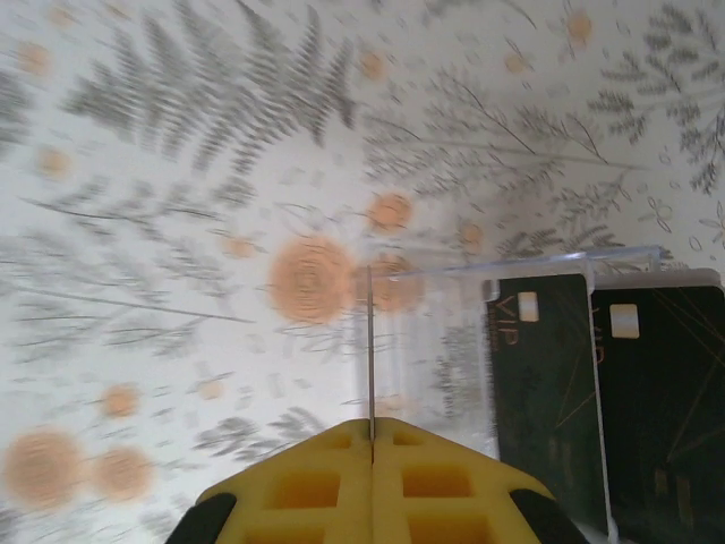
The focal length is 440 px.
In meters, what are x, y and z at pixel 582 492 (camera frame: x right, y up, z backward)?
(0.073, -0.074, -0.147)

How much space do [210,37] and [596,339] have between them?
0.792 ft

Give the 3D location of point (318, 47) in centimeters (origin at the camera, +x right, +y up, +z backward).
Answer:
(-2.6, 12.3, -24.1)

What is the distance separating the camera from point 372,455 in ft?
0.24

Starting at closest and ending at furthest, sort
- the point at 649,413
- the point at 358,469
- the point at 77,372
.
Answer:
1. the point at 358,469
2. the point at 649,413
3. the point at 77,372

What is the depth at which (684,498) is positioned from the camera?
5.09 inches

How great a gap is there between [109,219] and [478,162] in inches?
7.96

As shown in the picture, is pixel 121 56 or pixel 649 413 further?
pixel 121 56

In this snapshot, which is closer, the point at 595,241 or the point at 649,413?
the point at 649,413

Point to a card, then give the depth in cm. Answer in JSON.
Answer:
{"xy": [546, 391], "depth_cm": 16.0}

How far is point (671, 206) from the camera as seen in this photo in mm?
240

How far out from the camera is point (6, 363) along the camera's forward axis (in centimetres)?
23.4

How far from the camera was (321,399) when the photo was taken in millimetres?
235

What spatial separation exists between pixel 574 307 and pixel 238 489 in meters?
0.12

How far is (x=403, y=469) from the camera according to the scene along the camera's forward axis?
70mm

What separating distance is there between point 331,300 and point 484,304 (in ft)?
0.27

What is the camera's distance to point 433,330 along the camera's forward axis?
23.6 centimetres

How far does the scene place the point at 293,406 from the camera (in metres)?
0.23

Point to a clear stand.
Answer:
(442, 341)
